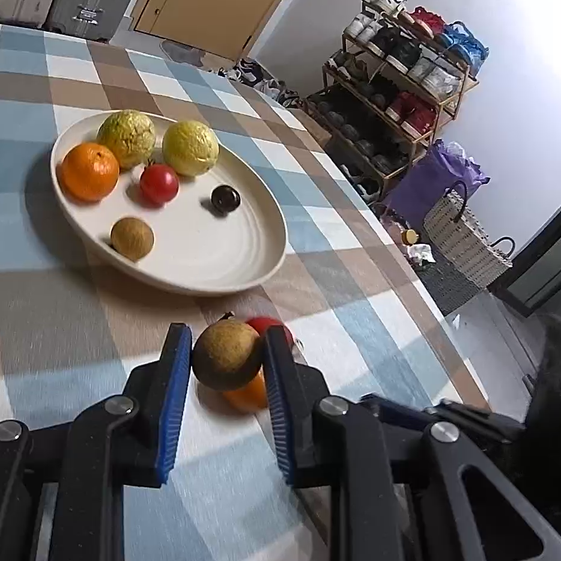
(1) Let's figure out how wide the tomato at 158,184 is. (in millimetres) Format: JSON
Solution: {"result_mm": 32}
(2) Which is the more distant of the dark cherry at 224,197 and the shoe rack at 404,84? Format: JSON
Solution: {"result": "shoe rack"}
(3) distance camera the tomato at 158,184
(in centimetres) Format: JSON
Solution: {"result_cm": 27.7}
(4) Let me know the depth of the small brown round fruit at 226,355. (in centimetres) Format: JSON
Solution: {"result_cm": 11.5}
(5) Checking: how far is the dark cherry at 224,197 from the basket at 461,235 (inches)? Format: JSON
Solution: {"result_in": 43.5}
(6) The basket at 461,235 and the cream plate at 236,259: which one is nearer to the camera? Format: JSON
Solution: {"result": "cream plate"}
